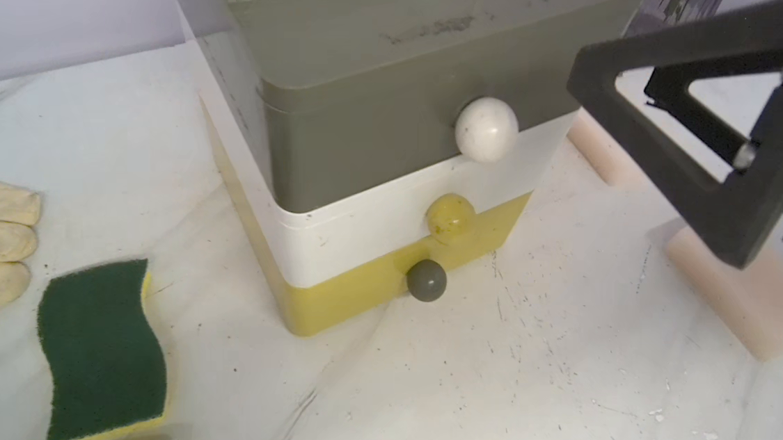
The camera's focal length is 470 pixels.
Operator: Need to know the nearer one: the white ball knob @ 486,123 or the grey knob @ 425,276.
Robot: white ball knob
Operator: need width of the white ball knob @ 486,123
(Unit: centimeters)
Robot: 2.9
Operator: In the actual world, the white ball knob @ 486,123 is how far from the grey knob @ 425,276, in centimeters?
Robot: 13.7
